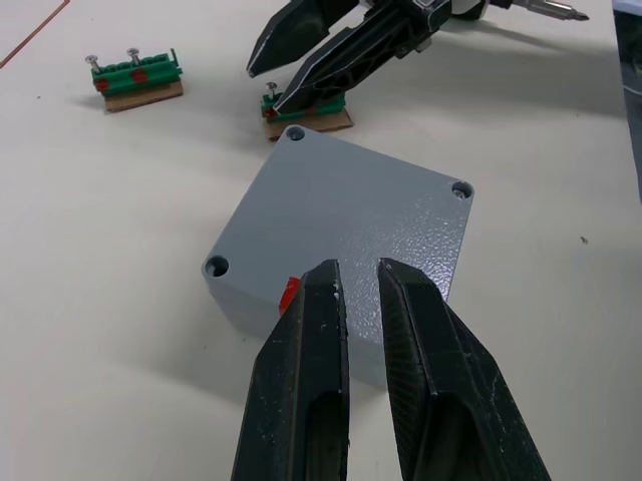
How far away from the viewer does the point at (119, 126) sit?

22.3 centimetres

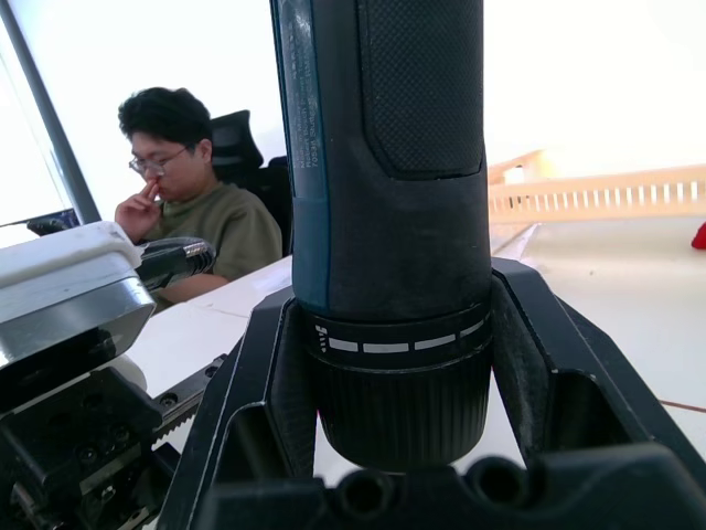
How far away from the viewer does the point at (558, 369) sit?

6.0 centimetres

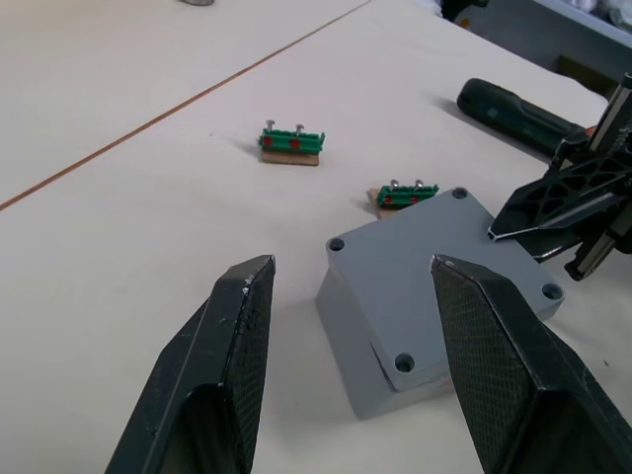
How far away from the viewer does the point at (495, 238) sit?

17.0 centimetres

